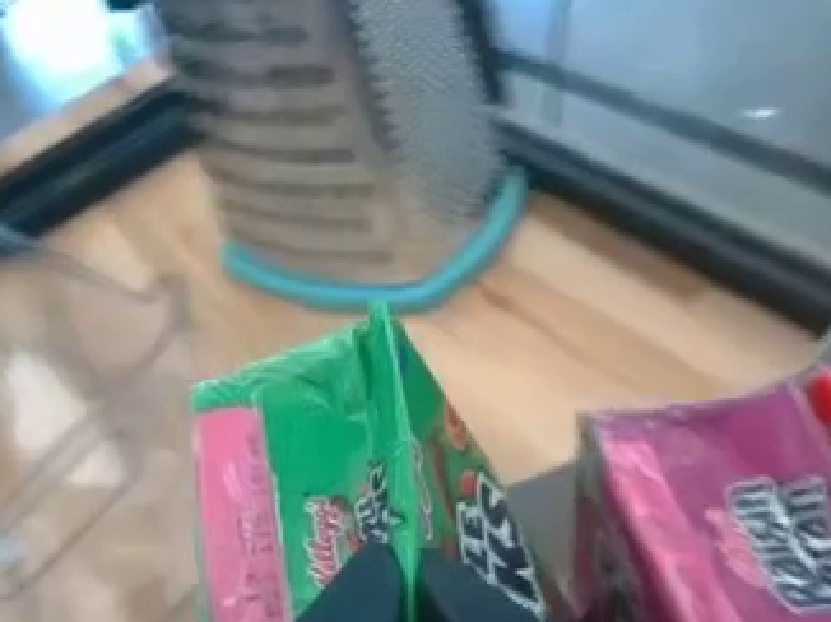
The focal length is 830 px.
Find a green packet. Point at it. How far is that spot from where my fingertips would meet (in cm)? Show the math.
Where the fingertips would meet: at (418, 576), depth ≈ 10.9 cm
Green packet: at (340, 460), depth ≈ 12.4 cm
Forward = object depth − fingertip depth = 12.4 − 10.9 = 1.5 cm
Right of the fingertips ≈ -1.0 cm
Down from the fingertips ≈ -1.5 cm
Distance = √(forward² + right² + down²) = √(1.5² + (-1.0)² + (-1.5)²) = 2.3 cm
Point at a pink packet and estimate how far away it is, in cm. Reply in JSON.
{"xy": [765, 605], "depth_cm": 13.7}
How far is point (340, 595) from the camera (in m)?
0.087
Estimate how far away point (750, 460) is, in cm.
15.7
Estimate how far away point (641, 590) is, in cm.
15.1
